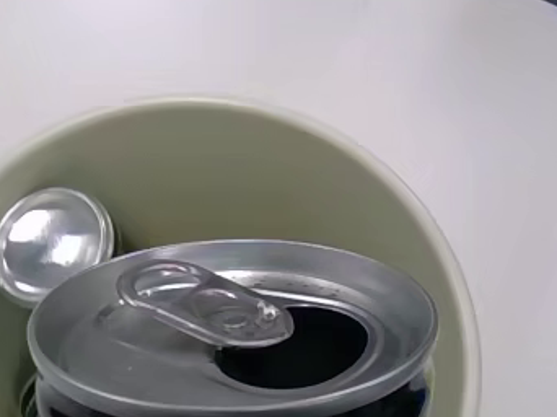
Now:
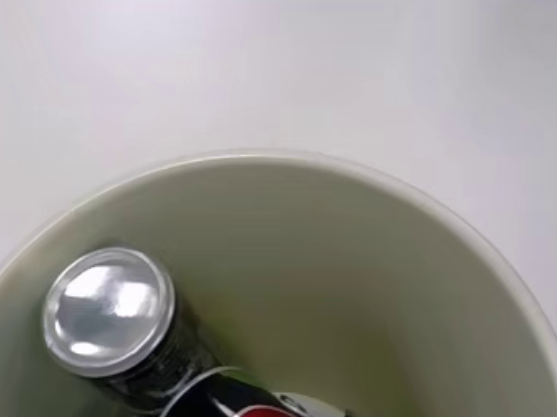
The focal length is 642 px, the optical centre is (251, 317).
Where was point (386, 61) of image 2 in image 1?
[351, 37]
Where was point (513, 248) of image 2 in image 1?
[448, 227]
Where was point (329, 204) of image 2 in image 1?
[279, 158]
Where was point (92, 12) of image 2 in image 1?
out of view
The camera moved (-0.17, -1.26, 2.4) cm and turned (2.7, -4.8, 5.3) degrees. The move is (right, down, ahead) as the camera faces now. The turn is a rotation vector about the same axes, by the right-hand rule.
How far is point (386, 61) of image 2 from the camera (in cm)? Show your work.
Match in image 1: (351, 37)
Lens distortion: small
With the camera's turn undone = (351, 37) rotated by (-2.7, 4.8, -5.3) degrees = (379, 58)
Parallax in x = 379 − 386 = -7 px, too small to triangulate
Estimated depth ≈ 54.1 cm
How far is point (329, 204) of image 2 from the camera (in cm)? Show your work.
Match in image 1: (279, 158)
Lens distortion: small
With the camera's turn undone = (279, 158) rotated by (-2.7, 4.8, -5.3) degrees = (319, 184)
Parallax in y = 184 − 204 = -20 px
Pixels from centre = 184 − 317 = -133 px
Depth = (focal length × move down − pixels from centre × move ahead) / parallax = (642 × (-1.26) − (-133) × 2.4) / (-20) = (-808.92 − (-319.2)) / (-20) = -489.72 / (-20) = 24.5 cm
